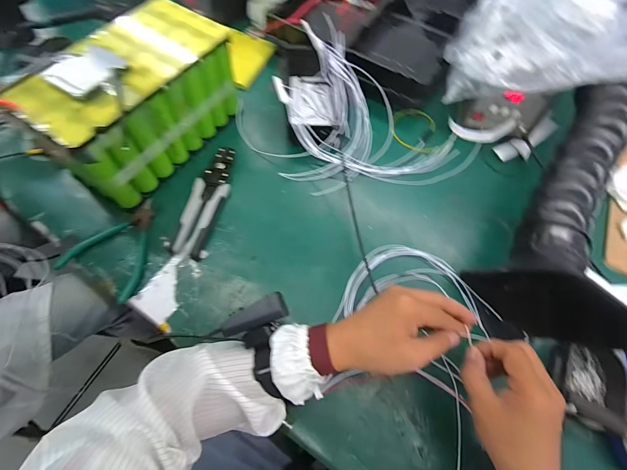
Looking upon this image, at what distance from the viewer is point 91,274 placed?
0.411 m

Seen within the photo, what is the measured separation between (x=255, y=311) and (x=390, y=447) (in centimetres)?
22.3

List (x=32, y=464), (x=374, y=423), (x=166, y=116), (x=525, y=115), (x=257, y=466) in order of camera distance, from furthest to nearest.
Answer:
(x=525, y=115)
(x=257, y=466)
(x=166, y=116)
(x=374, y=423)
(x=32, y=464)

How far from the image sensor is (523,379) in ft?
0.895

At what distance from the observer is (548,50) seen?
17.89 inches

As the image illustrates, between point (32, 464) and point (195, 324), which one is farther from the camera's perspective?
point (195, 324)

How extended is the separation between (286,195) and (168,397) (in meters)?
0.309

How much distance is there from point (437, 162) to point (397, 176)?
7.7cm

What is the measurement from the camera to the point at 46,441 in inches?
10.40

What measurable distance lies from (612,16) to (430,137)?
0.273m

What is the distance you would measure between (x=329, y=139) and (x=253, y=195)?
0.511ft

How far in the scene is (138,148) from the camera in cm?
41.5

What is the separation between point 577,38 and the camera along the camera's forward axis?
0.426m

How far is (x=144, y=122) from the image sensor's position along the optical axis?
1.314 ft

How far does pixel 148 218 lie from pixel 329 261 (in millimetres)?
274

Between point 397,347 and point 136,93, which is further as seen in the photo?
point 136,93

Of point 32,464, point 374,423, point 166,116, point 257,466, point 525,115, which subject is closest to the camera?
point 32,464

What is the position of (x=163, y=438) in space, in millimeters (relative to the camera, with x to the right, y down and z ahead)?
(-138, 187, 279)

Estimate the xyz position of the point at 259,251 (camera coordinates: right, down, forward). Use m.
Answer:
(-0.079, 0.023, 0.442)

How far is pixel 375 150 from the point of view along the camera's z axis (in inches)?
21.04

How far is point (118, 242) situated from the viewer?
433mm

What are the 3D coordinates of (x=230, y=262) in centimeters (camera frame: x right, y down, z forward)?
(-11.7, 3.9, 43.1)

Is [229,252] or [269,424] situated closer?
[269,424]
